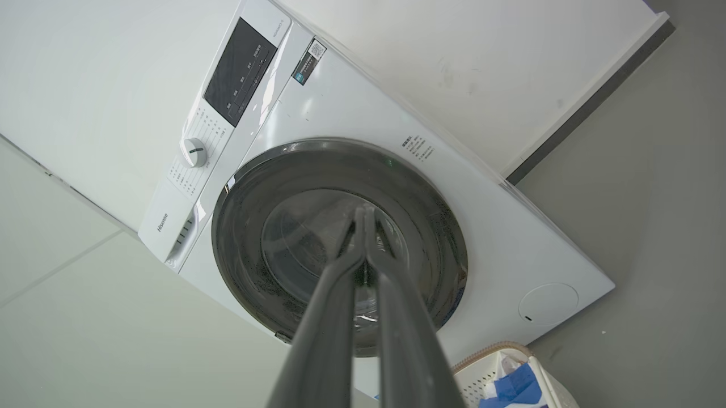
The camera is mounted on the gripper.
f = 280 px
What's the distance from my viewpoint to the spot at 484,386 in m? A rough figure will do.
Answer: Roughly 0.55 meters from the viewpoint.
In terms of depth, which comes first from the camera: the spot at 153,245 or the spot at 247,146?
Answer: The spot at 247,146 sits closer.
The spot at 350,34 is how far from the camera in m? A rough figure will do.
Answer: Its depth is about 0.94 meters.
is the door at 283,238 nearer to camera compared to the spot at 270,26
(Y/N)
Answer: N.
